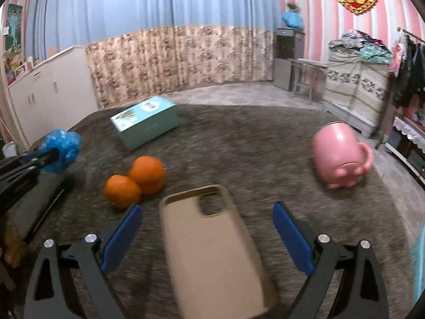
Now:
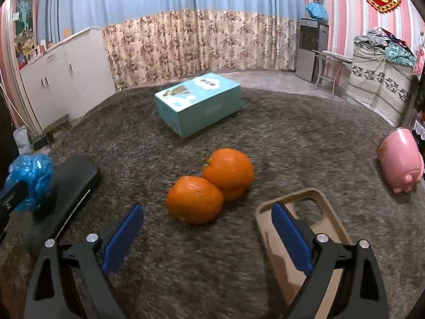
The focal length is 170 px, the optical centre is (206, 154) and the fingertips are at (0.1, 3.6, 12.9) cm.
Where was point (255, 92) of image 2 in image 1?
[197, 108]
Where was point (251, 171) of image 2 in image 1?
[165, 173]
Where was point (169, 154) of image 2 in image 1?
[118, 162]
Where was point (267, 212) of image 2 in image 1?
[173, 203]
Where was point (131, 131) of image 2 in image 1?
[96, 146]
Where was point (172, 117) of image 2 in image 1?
[120, 135]
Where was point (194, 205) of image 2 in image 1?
[117, 194]
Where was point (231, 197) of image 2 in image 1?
[148, 191]
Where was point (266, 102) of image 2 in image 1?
[203, 116]
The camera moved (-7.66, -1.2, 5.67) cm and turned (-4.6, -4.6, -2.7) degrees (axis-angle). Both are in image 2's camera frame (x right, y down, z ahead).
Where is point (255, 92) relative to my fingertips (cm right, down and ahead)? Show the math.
In image 1: (197, 108)
Lens distortion: too large to triangulate
Depth ≈ 29.3 cm
Right of the camera ≈ 9.2 cm
Down from the camera ≈ -11.5 cm
Offset = (right, down, depth) - fingertips = (9.2, -11.5, 29.3) - (0.1, 3.6, 12.9) = (9.1, -15.1, 16.4) cm
If I closed now, would that point be between the fingertips? no
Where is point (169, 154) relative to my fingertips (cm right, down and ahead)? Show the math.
In image 1: (118, 162)
Lens distortion: too large to triangulate
Depth ≈ 20.1 cm
Right of the camera = (x - centre x) · depth / focal length = (169 - 206) · 20.1 / 170 = -4.4 cm
Down from the camera = (y - centre y) · depth / focal length = (154 - 154) · 20.1 / 170 = 0.0 cm
Offset = (right, down, depth) - fingertips = (-4.4, 0.0, 20.1) - (0.1, 3.6, 12.9) = (-4.5, -3.6, 7.2) cm
If I closed now, would that point be between the fingertips? no
